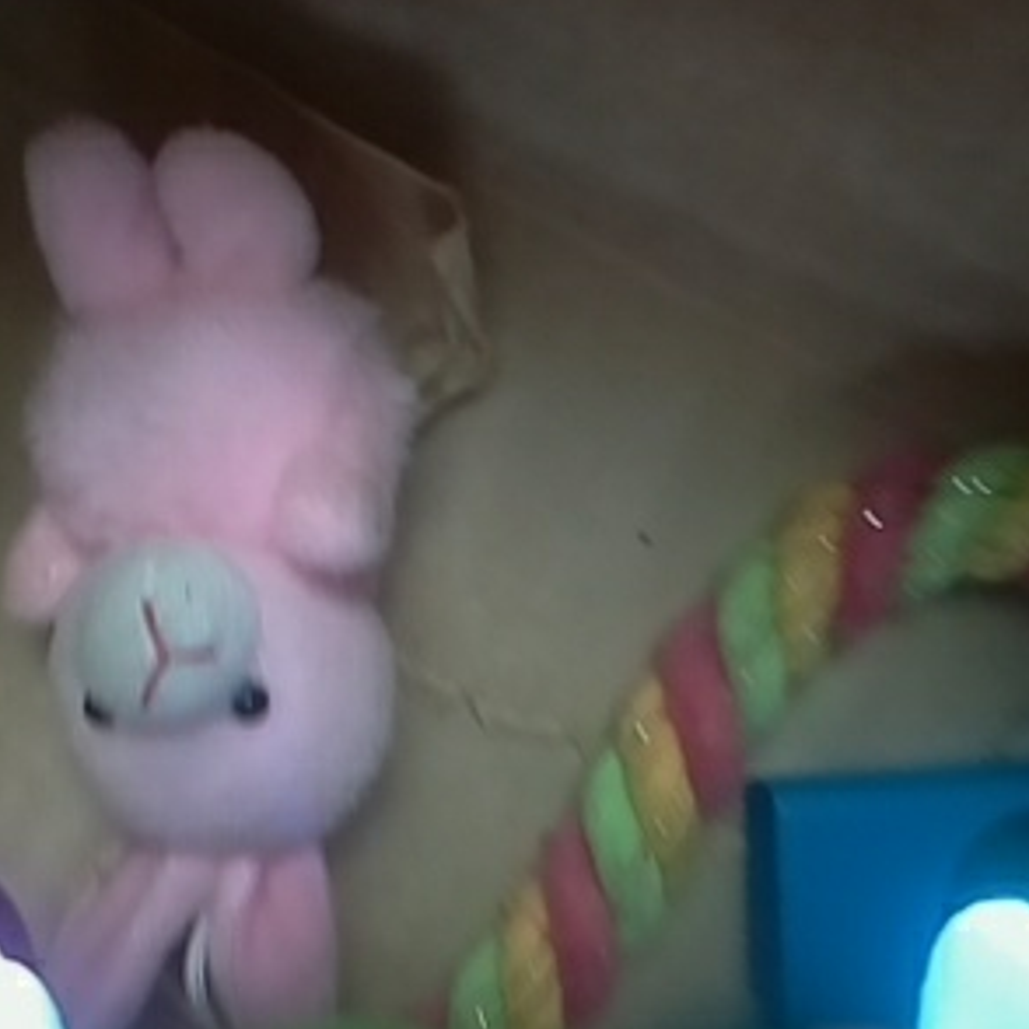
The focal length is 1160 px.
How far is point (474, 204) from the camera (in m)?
0.153
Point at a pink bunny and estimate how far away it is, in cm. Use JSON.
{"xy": [211, 600], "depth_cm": 11.1}
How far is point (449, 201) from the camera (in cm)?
14.5
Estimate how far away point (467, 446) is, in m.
0.154
